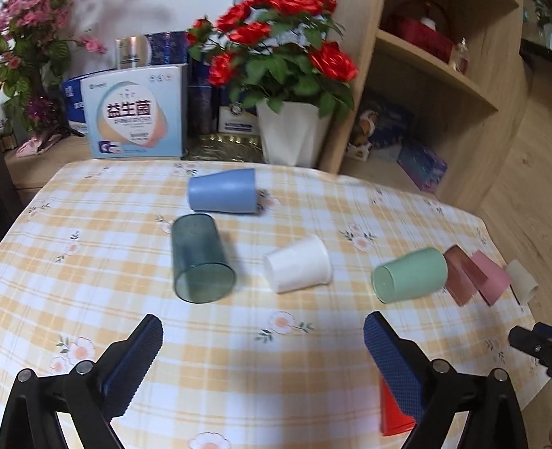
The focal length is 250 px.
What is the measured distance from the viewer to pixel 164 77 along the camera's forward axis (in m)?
0.451

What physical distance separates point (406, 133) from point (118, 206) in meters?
0.890

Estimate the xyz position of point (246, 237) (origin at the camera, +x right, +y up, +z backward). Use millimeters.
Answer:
(-44, -19, -375)

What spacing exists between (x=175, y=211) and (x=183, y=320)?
199 millimetres

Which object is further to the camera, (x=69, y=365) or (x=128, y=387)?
(x=69, y=365)

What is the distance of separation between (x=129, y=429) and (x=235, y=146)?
680 mm

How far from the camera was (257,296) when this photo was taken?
30.0 centimetres

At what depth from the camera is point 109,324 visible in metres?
0.225

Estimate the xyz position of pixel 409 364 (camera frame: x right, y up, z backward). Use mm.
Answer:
(48, -48, -68)

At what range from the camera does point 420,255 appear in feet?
1.040

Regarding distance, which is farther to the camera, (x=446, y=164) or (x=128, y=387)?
(x=446, y=164)

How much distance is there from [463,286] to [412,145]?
1.943 ft

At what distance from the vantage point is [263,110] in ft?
1.589

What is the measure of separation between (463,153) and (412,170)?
208mm

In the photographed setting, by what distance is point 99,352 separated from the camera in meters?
0.196

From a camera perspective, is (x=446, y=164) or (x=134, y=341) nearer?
(x=134, y=341)

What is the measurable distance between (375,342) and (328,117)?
0.485 meters

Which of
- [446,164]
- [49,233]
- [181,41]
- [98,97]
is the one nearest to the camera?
[49,233]

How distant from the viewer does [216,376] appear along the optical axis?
21.4 cm

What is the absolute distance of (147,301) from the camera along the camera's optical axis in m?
0.261

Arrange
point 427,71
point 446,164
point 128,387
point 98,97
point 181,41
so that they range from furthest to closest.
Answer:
point 446,164 → point 427,71 → point 181,41 → point 98,97 → point 128,387

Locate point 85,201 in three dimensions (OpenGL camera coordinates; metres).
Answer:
(-0.363, 0.051, -0.374)

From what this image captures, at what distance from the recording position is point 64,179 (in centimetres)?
41.7
